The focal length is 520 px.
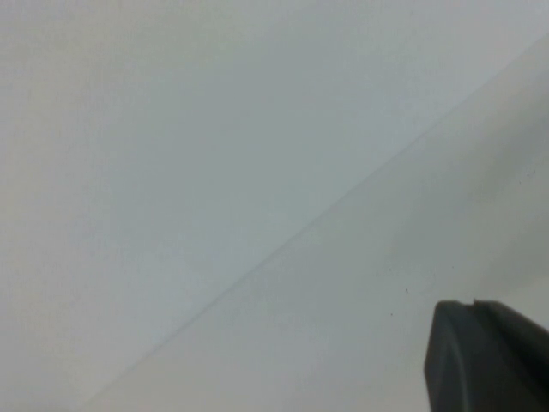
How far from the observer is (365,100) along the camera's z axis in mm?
626

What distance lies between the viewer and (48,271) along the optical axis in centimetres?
55.2

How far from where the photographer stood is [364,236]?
0.599 m

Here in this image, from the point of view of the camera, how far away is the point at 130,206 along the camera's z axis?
0.560m

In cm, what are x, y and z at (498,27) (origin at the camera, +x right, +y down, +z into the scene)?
(27.9, -23.1, 66.1)

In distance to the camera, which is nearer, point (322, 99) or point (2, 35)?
point (2, 35)

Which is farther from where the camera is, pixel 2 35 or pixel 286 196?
pixel 286 196

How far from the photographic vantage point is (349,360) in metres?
0.486

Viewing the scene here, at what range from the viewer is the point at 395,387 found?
1.446ft

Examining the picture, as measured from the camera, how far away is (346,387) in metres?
0.467

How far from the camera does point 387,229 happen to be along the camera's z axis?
23.11 inches

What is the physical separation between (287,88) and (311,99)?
3.4 cm

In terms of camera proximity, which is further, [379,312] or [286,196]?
[286,196]

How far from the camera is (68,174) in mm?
522

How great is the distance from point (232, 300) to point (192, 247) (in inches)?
3.50

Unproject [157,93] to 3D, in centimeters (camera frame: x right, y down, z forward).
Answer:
(-11.9, -11.8, 52.6)

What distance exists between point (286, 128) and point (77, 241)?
258 mm

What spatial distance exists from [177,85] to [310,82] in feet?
0.495

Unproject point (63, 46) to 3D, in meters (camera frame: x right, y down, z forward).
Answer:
(-0.194, -0.149, 0.478)

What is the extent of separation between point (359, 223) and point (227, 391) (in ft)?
0.791

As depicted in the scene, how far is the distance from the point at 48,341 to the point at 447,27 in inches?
23.07
